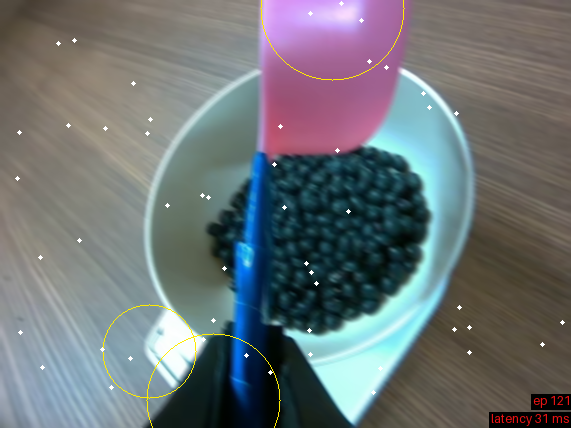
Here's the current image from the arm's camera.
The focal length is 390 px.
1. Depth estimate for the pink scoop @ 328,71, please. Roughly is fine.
0.10 meters
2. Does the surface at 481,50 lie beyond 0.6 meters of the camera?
No
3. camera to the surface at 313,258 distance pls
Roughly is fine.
0.22 meters
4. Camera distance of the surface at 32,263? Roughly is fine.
0.40 meters
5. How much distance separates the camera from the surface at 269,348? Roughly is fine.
0.08 meters
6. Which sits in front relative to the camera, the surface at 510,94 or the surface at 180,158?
The surface at 180,158
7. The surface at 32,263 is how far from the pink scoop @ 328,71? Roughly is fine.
0.43 meters
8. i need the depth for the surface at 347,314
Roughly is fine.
0.22 meters
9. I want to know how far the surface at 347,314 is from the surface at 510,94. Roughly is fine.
0.19 meters
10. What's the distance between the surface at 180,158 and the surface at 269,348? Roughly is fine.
0.18 meters
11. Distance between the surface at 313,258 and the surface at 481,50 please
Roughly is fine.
0.21 meters
